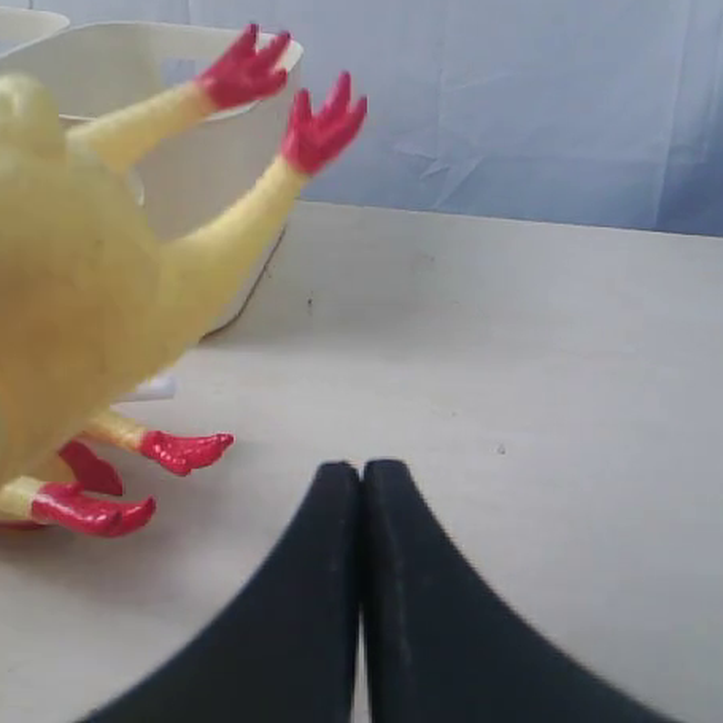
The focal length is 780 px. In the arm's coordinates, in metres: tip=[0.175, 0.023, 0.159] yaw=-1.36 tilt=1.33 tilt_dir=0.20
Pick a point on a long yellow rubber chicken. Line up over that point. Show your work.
Long yellow rubber chicken: pixel (23, 297)
Going straight down, the gripper lands: below the picture
Gap right in the picture ≈ -0.074 m
Gap up in the picture ≈ 0.065 m
Picture right, in the arm's axes = (cos(yaw), sin(yaw)) = (cos(-1.36), sin(-1.36)) = (0.209, -0.978)
Picture up, in the arm's axes = (-sin(yaw), cos(yaw)) = (0.978, 0.209)
Move = gap right × picture right + gap up × picture up = -0.074 × (0.209, -0.978) + 0.065 × (0.978, 0.209) = (0.048, 0.086) m
New position = tip + move = (0.175, 0.023) + (0.048, 0.086) = (0.223, 0.109) m
Distance to move = √(0.048² + 0.086²) = 0.098 m
Already lined up (within 0.02 m)? 0.098 ≥ 0.02, so no
